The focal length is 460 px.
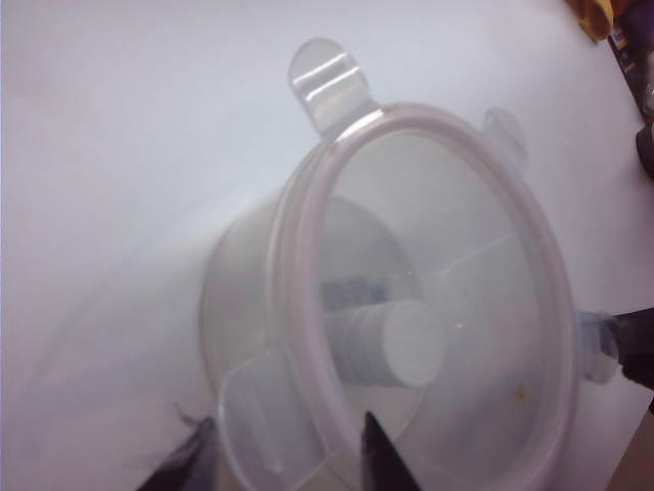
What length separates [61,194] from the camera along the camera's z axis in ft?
0.558

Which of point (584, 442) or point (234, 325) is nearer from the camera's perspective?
point (234, 325)

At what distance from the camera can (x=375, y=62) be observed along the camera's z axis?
303 mm

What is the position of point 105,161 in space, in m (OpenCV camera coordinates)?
(-0.090, -0.033, 0.183)

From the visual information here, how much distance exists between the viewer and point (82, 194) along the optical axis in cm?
17.4

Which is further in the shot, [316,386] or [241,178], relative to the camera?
[241,178]

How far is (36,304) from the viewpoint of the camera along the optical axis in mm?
157

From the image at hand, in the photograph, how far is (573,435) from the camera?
1.144 feet

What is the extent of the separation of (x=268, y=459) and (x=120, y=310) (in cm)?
9.6

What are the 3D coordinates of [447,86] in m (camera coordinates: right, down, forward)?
(0.084, -0.121, 0.350)

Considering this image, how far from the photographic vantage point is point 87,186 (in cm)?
17.6

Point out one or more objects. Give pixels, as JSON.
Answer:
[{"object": "lid", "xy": [450, 235]}]

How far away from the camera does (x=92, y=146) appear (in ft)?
0.593

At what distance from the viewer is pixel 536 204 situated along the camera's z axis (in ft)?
0.720

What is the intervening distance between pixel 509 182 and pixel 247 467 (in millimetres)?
166

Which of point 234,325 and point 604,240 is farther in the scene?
point 604,240

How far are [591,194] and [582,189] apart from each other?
1.6 cm

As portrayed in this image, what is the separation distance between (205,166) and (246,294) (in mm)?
60
